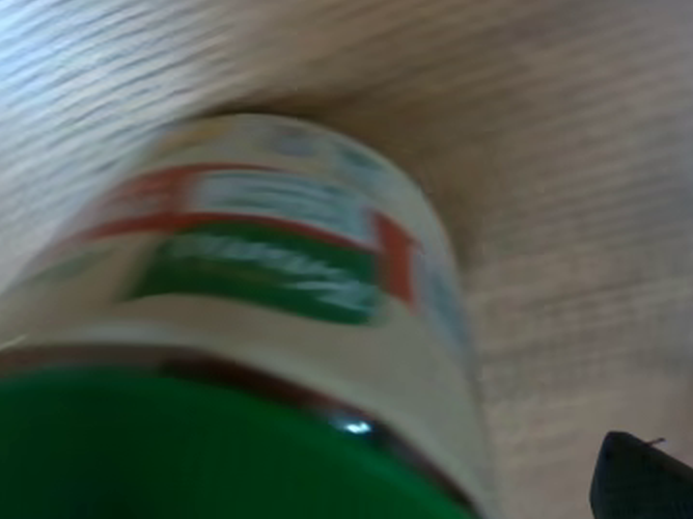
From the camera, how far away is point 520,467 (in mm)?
144

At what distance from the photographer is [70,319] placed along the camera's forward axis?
6.1cm

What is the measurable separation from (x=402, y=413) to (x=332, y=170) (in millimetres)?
41

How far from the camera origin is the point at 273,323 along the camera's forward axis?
0.204ft

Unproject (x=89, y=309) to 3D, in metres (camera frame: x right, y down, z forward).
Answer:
(-0.026, 0.005, 0.062)

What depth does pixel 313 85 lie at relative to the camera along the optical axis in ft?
0.334

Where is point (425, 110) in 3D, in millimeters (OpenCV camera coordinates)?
(13, -24, 103)

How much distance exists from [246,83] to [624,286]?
77mm

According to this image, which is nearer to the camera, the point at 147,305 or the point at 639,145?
the point at 147,305

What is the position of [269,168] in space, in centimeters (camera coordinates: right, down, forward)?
(-1.1, -1.3, 8.5)

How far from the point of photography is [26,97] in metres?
0.105

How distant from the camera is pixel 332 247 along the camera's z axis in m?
0.076

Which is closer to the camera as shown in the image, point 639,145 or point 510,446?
point 639,145

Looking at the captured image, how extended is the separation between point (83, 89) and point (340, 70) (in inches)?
1.76

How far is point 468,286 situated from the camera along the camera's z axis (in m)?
0.120

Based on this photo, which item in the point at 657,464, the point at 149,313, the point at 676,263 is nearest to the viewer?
the point at 149,313

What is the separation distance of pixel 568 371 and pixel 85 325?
99mm

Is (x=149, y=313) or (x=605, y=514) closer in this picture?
(x=149, y=313)

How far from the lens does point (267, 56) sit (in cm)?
10.0

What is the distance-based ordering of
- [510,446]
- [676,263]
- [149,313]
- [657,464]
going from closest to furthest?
[149,313], [657,464], [676,263], [510,446]

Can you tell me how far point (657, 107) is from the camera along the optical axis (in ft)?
0.331

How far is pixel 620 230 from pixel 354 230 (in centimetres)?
5.6
